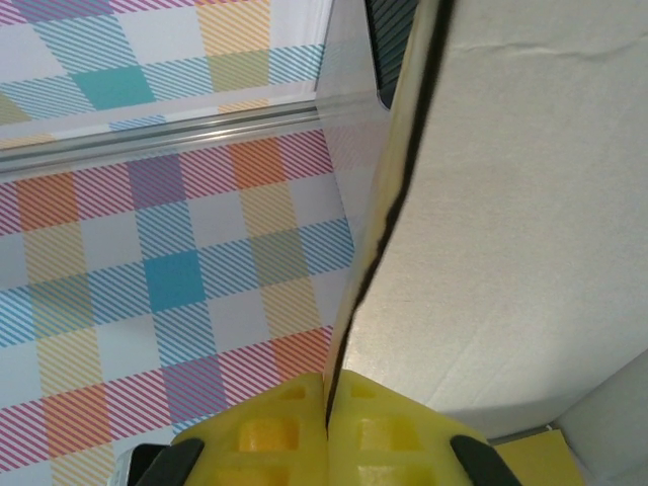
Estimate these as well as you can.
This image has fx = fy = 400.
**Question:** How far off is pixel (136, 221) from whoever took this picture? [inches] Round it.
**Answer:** Pixel (136, 221) is at a depth of 26 in.

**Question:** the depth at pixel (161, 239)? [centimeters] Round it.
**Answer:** Along the camera's viewing axis, pixel (161, 239) is 66 cm out.

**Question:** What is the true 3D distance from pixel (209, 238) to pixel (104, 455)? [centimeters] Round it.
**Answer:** A string stretched from pixel (209, 238) to pixel (104, 455) would measure 36 cm.

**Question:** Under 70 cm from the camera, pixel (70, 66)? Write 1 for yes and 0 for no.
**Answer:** 1

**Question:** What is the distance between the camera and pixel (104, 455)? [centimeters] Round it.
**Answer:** Relative to the camera, pixel (104, 455) sits at a depth of 58 cm.

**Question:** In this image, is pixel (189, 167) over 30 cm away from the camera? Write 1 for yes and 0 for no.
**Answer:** 1

